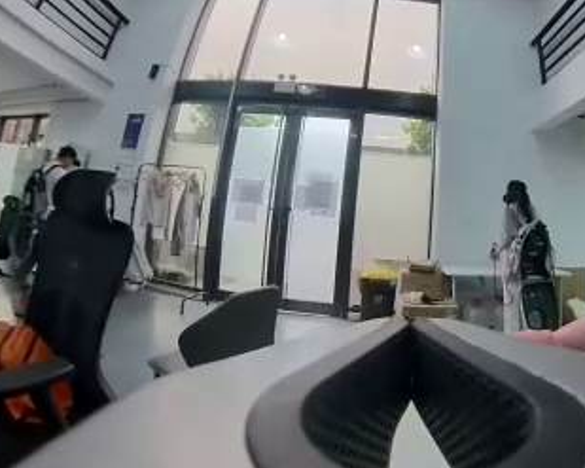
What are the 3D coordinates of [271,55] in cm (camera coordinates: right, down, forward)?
(-41.3, -228.6, 346.4)

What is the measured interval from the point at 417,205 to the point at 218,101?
9.260 feet

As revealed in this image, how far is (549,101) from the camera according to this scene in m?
1.95

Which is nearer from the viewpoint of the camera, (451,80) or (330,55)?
(451,80)

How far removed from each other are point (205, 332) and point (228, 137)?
9.861 ft

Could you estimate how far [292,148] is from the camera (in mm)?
3375

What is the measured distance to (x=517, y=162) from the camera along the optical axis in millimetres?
2423

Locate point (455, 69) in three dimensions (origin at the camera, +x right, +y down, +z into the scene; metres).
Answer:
(1.784, -1.932, 2.585)

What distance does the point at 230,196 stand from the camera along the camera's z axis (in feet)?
11.80

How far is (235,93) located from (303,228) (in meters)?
1.89

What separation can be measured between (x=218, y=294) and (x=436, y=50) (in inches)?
163.39

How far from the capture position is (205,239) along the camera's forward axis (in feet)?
11.83

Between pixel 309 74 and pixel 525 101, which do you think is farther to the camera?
pixel 309 74

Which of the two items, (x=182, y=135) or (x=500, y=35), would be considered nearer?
(x=500, y=35)

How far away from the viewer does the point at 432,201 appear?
9.492 ft

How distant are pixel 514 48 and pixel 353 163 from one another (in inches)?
102.74

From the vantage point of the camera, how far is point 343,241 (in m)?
3.25

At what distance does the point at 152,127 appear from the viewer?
140.73 inches

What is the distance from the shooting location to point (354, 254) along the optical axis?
3.25 meters

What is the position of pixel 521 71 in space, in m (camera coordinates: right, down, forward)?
(2.651, -1.973, 2.315)

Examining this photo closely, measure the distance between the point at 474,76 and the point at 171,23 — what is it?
13.619 feet
